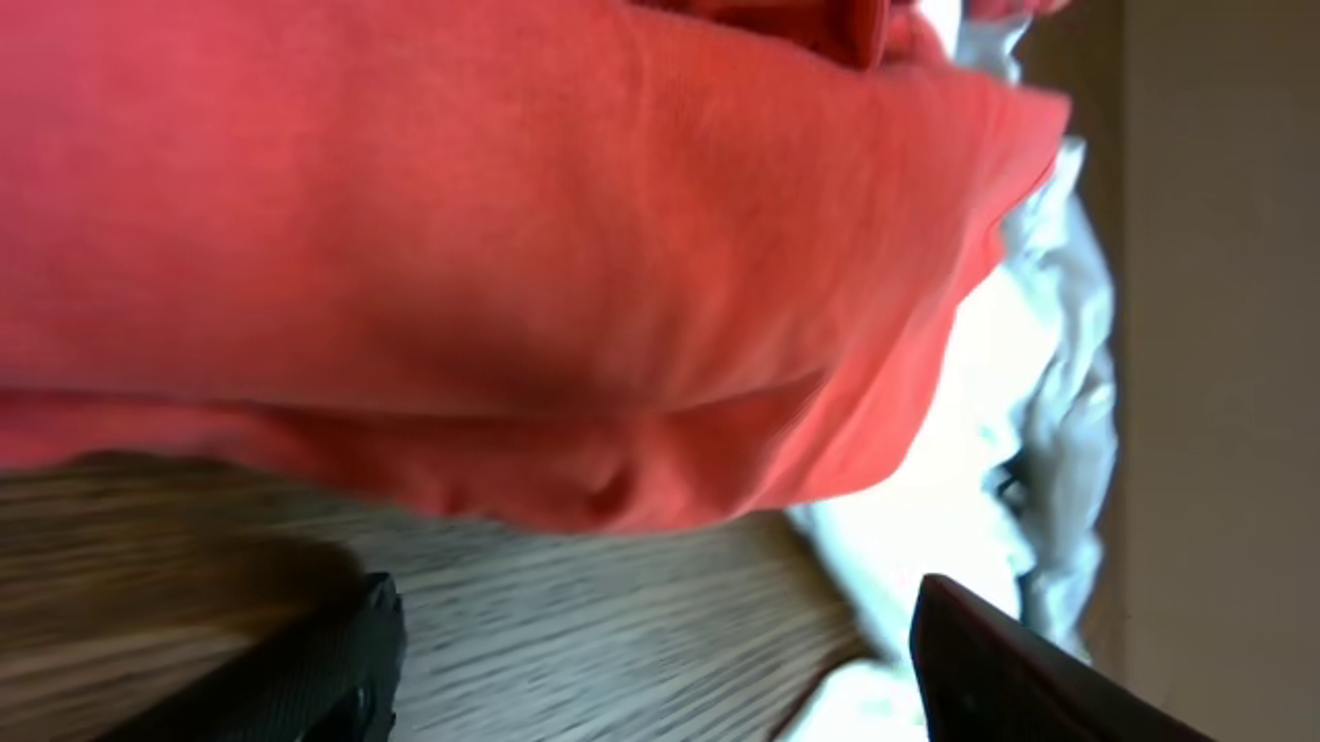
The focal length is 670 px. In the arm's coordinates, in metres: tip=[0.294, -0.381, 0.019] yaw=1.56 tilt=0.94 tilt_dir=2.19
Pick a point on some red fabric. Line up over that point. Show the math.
Red fabric: at (520, 260)
Where the gripper would land: (509, 566)
Gap right in the picture ≈ -0.029 m
Gap up in the picture ≈ 0.045 m
Picture right, in the arm's axes = (cos(yaw), sin(yaw)) = (cos(1.56), sin(1.56)) = (0.011, 1.000)
Picture up, in the arm's axes = (-sin(yaw), cos(yaw)) = (-1.000, 0.011)
Move = gap right * picture right + gap up * picture up = -0.029 * (0.011, 1.000) + 0.045 * (-1.000, 0.011) = (-0.045, -0.029) m
Goal = tip + move = (0.294, -0.381) + (-0.045, -0.029) = (0.249, -0.410) m
Distance to move = sqrt((-0.045)^2 + (-0.029)^2) = 0.054 m
Lined up already (within 0.02 m)? 0.054 >= 0.02, so no
